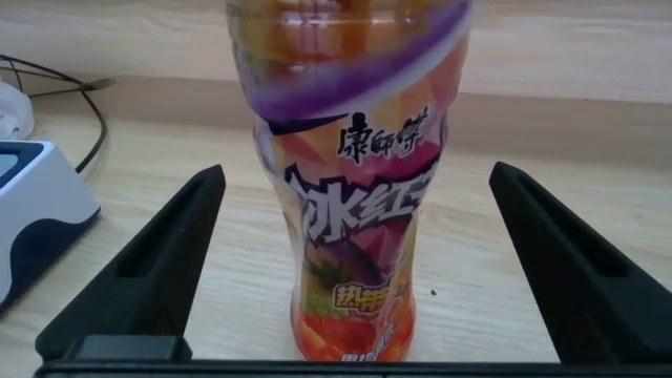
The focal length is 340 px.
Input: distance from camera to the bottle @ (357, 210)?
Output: About 0.095 meters from the camera.
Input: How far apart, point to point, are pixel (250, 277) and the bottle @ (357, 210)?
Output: roughly 0.137 meters
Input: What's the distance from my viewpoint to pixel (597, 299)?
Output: That's 0.071 meters.
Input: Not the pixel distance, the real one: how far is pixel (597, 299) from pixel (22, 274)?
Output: The distance is about 0.288 meters.
